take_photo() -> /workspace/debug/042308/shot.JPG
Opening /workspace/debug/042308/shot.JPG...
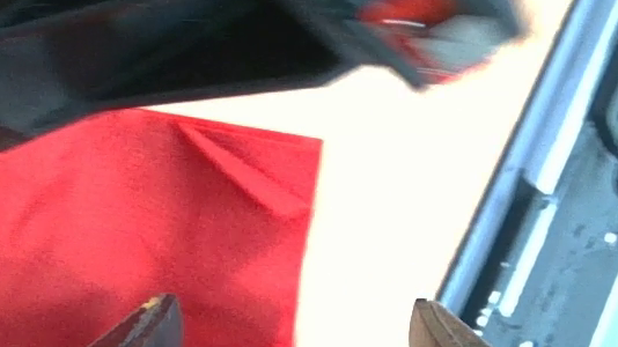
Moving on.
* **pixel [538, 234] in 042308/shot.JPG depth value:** 33.6 cm
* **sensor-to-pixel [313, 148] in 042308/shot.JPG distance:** 19.7 cm
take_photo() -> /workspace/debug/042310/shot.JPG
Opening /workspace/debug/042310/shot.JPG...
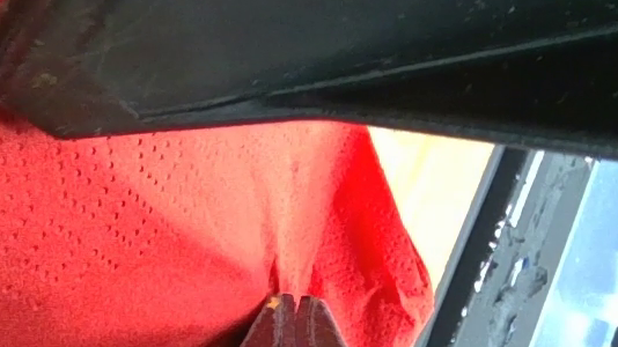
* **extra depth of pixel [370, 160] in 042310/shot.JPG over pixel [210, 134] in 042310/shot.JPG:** 4.8 cm
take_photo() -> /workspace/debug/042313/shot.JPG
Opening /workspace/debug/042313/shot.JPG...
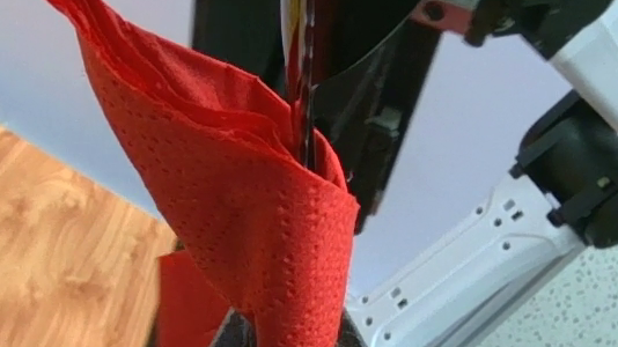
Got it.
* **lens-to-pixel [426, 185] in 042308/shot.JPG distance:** 26.4 cm
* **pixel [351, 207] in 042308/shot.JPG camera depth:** 23.4 cm
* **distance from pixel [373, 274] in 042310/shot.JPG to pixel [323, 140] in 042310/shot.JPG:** 3.2 cm
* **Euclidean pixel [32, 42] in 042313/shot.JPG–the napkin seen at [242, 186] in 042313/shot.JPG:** 75.8 cm
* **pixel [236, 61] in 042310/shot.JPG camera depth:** 6.3 cm
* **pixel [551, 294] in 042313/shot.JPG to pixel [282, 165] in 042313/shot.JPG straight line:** 257.0 cm
